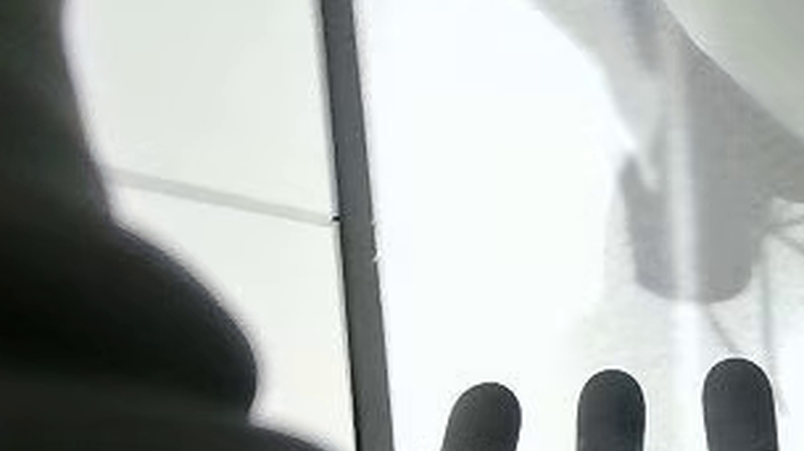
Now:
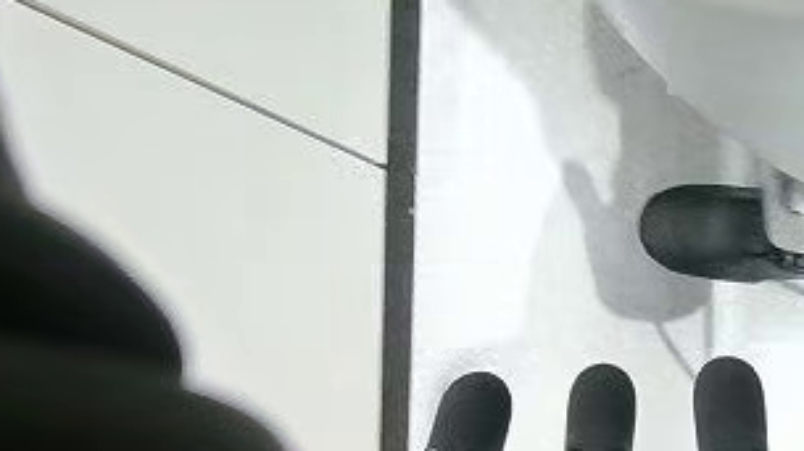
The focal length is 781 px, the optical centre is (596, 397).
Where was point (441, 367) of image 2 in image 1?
[416, 397]
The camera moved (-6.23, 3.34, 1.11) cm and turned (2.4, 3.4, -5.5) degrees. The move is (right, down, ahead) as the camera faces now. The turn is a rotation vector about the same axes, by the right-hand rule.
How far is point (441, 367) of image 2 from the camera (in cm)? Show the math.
Same point in image 1: (416, 397)
Lens distortion: small
With the camera's turn undone = (416, 397) rotated by (-2.4, -3.4, 5.5) degrees = (366, 410)
Parallax in x = 366 − 441 = -75 px
Pixels from centre = 366 − 596 = -230 px
Depth = (focal length × move right − pixels from centre × move ahead) / parallax = (781 × (-6.23) − (-230) × 1.11) / (-75) = (-4865.63 − (-255.3)) / (-75) = -4610.33 / (-75) = 61.5 cm
